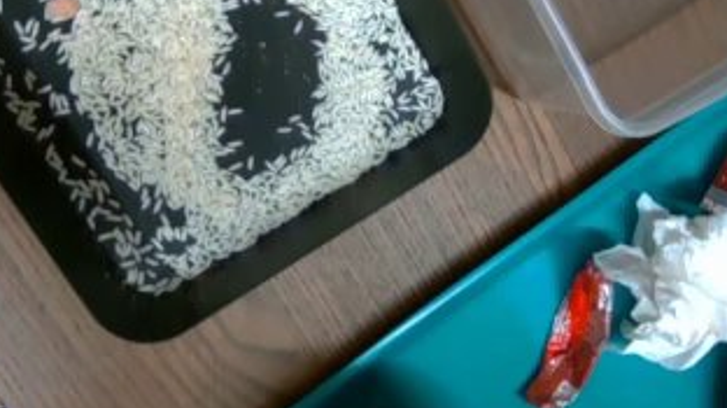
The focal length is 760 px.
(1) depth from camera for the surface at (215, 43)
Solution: Roughly 33.0 cm.
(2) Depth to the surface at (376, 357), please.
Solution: Roughly 35.7 cm.
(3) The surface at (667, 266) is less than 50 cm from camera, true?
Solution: Yes.
